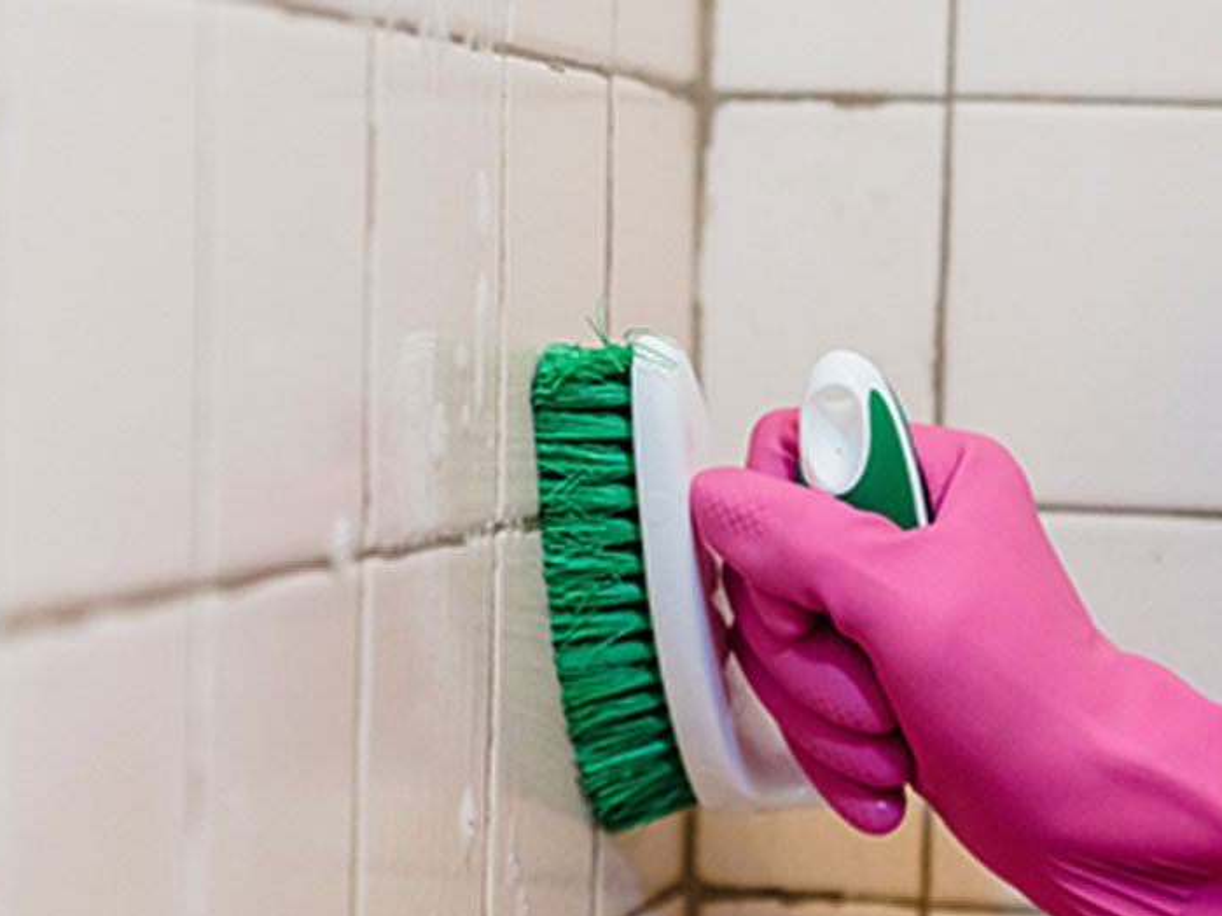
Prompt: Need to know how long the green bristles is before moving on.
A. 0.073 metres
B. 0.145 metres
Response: B

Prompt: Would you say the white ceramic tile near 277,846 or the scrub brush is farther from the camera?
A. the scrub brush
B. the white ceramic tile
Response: A

